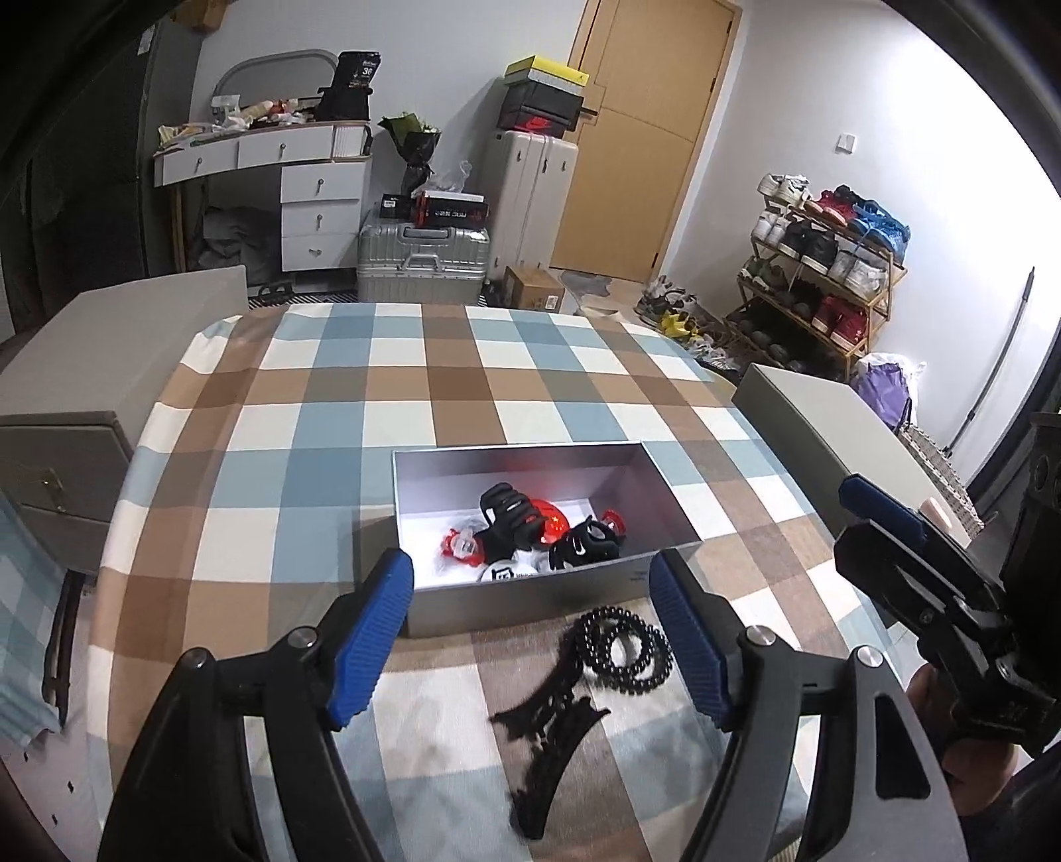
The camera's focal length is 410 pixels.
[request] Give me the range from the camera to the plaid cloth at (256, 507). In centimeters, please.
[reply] 24.9 centimeters.
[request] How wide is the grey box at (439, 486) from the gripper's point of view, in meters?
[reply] 0.111 meters.
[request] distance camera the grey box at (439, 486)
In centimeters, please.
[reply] 27.0 centimeters.
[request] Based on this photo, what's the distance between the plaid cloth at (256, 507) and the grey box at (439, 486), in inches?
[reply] 5.6 inches.
